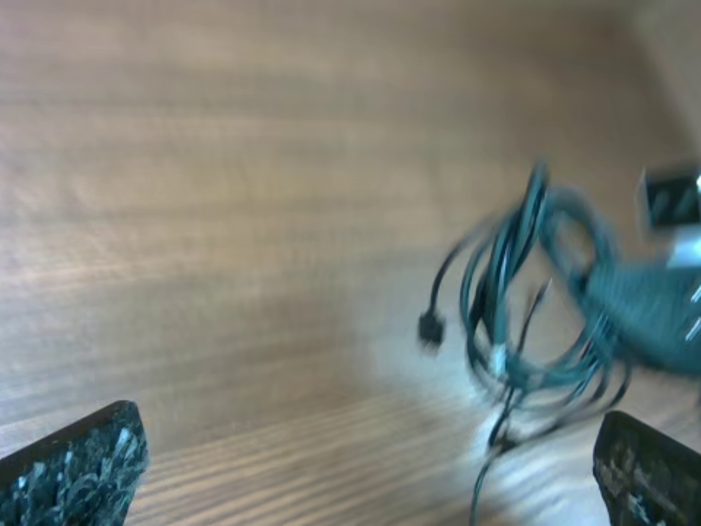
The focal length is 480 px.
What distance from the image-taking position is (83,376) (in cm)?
32.1

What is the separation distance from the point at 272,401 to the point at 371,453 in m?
0.090

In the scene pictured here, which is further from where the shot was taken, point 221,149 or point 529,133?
point 529,133

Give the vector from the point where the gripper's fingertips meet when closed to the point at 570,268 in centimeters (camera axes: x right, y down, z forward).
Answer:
(10.9, -3.1, 14.3)

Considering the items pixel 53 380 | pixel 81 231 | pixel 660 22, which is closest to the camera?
pixel 53 380

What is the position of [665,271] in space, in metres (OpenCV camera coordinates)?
(0.162, 0.004, 0.234)

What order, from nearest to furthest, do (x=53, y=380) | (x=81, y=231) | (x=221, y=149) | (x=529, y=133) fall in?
1. (x=53, y=380)
2. (x=81, y=231)
3. (x=221, y=149)
4. (x=529, y=133)

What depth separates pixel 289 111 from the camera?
0.465m

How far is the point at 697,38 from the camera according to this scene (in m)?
0.746

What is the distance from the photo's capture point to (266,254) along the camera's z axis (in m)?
0.402

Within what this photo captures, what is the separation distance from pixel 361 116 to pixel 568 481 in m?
0.416

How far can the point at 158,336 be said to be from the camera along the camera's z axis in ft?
1.137

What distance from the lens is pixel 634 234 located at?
2.007 ft

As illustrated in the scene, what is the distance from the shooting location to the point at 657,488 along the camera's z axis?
0.073 m

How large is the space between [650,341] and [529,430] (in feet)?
0.793

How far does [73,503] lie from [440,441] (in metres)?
0.361

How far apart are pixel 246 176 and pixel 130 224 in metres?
0.103

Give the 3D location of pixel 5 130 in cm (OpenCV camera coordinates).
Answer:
(-25.3, -9.7, 35.8)

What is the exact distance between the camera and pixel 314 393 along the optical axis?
37.4 centimetres

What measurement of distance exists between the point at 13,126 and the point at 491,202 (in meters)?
0.443

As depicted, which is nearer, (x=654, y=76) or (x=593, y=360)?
(x=593, y=360)

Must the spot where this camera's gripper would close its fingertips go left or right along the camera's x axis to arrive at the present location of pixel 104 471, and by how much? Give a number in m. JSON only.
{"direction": "left", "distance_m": 0.047}

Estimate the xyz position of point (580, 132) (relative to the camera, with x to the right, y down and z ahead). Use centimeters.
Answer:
(32.4, -18.4, 64.8)

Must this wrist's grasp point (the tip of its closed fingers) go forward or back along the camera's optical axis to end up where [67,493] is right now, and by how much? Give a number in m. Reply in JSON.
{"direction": "back", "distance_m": 0.019}

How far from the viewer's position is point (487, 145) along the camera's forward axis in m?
0.560

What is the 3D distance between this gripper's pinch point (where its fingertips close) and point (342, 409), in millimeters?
295

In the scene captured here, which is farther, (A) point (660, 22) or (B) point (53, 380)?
(A) point (660, 22)
